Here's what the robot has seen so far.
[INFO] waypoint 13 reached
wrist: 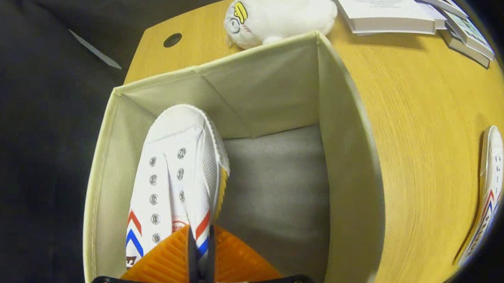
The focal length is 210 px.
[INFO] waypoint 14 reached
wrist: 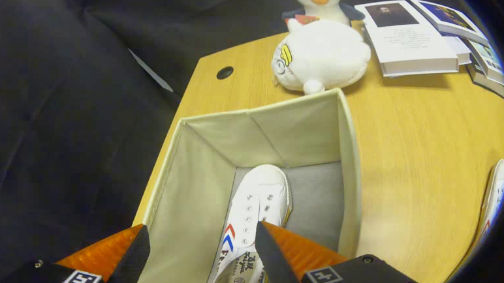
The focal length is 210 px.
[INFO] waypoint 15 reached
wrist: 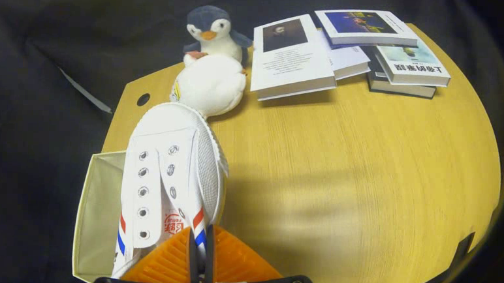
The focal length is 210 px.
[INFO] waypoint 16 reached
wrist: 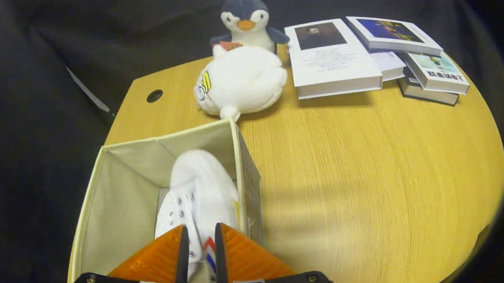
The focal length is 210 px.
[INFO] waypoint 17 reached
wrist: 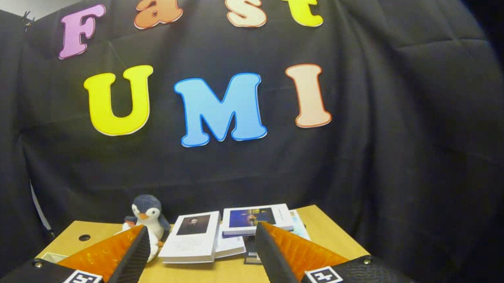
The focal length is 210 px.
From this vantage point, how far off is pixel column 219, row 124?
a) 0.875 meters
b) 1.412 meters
a) 0.875 meters
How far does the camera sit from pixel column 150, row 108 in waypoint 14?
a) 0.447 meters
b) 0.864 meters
b) 0.864 meters
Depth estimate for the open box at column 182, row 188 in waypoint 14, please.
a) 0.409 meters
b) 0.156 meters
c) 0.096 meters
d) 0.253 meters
d) 0.253 meters
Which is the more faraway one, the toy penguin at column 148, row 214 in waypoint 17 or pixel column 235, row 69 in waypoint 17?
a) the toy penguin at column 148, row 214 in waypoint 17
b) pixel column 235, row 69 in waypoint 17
b) pixel column 235, row 69 in waypoint 17
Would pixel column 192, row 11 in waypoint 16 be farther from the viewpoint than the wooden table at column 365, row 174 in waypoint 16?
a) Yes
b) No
a) Yes
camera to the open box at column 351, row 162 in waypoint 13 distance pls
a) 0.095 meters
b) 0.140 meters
b) 0.140 meters
